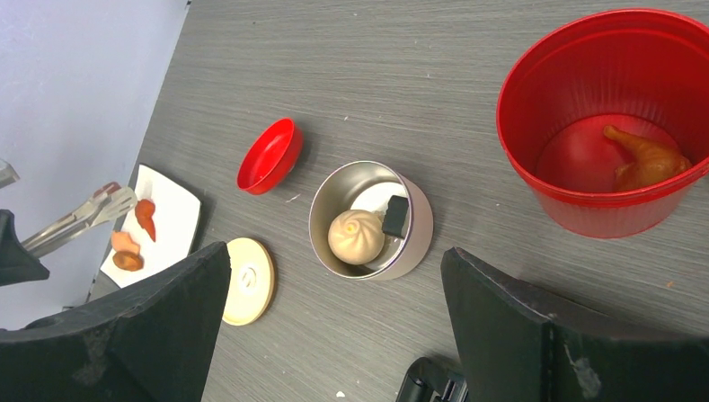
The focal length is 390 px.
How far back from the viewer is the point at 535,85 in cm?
26.2

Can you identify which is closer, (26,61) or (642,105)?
(642,105)

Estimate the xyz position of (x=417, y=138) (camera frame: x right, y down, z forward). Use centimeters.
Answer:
(6.9, -6.8, 43.1)

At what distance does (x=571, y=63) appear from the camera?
25.6 centimetres

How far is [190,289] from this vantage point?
0.356 ft

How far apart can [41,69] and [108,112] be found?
12.6 centimetres

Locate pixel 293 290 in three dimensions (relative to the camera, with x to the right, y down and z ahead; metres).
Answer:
(-0.076, 0.112, 0.481)

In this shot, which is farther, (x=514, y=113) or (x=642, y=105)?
(x=642, y=105)

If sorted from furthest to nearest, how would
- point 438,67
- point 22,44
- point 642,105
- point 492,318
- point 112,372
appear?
1. point 22,44
2. point 438,67
3. point 642,105
4. point 492,318
5. point 112,372

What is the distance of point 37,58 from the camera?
0.652 metres

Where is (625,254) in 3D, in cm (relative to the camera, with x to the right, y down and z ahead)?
(21.5, 4.2, 31.2)

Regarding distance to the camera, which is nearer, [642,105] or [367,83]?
[642,105]

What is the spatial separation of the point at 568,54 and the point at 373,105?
0.253m

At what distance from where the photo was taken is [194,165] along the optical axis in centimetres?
64.4

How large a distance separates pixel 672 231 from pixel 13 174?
2.310ft

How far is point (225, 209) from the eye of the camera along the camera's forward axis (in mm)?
578

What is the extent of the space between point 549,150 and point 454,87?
0.405 feet

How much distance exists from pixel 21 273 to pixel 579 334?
66.8 cm

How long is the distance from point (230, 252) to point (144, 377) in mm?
470

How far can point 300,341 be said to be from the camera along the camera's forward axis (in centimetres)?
45.8

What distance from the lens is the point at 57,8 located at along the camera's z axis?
65.8cm

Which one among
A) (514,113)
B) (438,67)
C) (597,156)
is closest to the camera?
(514,113)

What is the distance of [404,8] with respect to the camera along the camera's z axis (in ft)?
1.565
